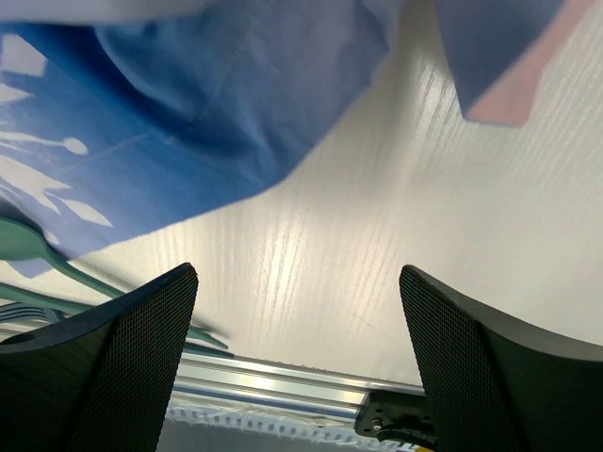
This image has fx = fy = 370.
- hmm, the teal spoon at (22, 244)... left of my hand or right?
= left
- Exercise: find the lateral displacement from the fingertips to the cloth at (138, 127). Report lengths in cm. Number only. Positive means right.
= -7.1
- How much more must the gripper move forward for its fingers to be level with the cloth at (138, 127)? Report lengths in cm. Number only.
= 5.8
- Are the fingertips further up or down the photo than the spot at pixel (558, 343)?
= up
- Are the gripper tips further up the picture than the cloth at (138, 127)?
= no
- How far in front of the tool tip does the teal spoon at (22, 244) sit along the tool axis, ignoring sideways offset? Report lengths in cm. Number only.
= 5.1
